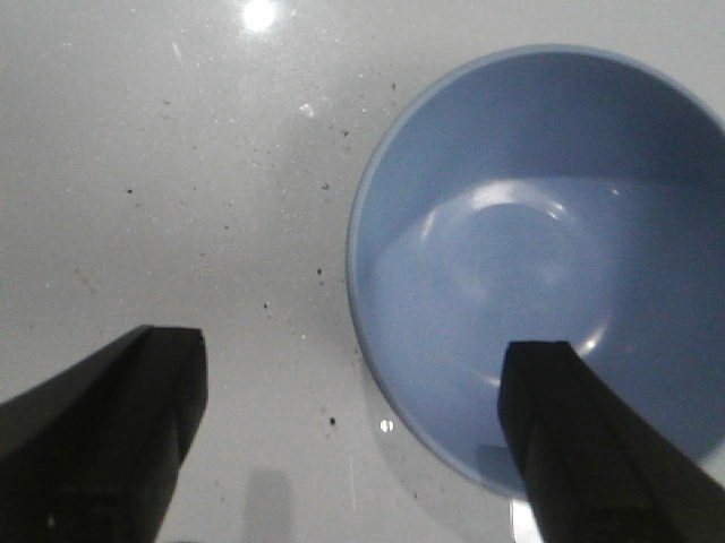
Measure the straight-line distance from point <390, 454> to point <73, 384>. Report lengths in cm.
15.2
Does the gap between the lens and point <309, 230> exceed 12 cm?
Yes
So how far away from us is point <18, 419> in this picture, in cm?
7.4
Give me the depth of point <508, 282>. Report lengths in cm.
22.0
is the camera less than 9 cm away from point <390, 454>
No
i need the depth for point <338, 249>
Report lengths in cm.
22.1
